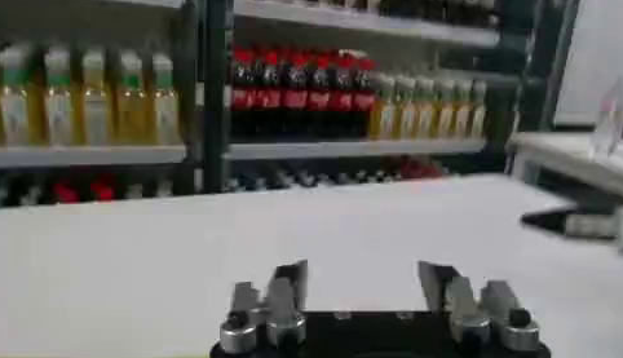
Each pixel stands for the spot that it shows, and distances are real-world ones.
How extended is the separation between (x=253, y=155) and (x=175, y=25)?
1.535ft

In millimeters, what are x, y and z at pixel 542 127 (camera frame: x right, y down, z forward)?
(1381, -309, 2447)

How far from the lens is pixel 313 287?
1.336 ft

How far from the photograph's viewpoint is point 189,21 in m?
0.98

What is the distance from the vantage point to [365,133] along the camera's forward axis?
1.30 meters

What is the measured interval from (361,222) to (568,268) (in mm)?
255

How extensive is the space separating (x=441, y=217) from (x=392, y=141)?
0.72m

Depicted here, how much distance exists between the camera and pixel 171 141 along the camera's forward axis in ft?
3.48

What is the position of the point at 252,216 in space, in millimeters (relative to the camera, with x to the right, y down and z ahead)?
(-73, 47, 549)

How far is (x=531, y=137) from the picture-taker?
131.3 centimetres

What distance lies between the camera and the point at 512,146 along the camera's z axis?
53.49 inches

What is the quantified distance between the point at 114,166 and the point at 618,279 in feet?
3.73

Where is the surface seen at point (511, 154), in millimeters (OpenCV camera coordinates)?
(668, -82, 1379)

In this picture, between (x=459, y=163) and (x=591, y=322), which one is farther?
(x=459, y=163)

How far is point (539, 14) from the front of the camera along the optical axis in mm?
1271

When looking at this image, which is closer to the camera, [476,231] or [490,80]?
[476,231]

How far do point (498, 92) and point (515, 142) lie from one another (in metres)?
0.21

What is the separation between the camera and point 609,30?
2.52 metres

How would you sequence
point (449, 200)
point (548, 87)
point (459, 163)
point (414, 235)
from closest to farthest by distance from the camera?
point (414, 235), point (449, 200), point (459, 163), point (548, 87)

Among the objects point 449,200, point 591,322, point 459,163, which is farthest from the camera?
point 459,163

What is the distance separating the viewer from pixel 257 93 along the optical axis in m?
1.12

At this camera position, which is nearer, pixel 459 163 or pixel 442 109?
pixel 442 109

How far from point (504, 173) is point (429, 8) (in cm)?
60.7
